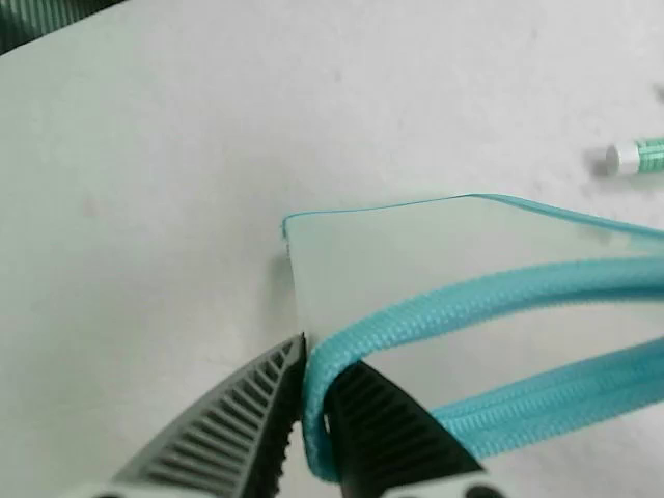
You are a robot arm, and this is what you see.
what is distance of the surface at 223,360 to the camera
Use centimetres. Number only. 32
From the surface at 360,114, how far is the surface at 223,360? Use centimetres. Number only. 19
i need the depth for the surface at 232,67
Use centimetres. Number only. 34
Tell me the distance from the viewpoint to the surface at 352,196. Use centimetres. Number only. 32
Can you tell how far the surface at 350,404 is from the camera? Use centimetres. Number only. 11
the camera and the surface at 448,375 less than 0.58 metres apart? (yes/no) Yes
